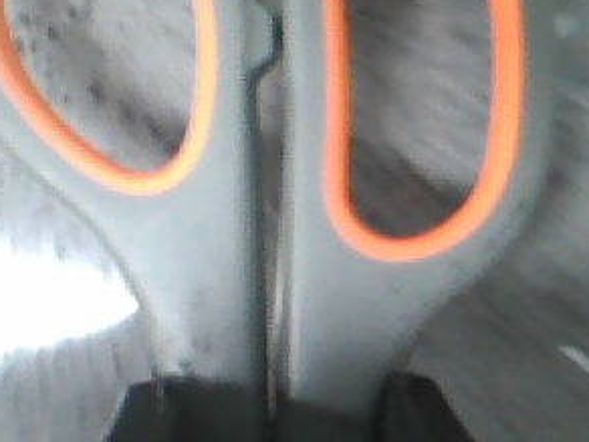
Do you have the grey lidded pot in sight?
No.
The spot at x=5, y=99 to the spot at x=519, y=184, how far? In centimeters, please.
Around 6 centimetres.
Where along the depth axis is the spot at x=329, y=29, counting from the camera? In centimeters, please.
Around 11 centimetres.
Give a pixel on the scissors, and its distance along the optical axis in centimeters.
x=299, y=118, 11 centimetres
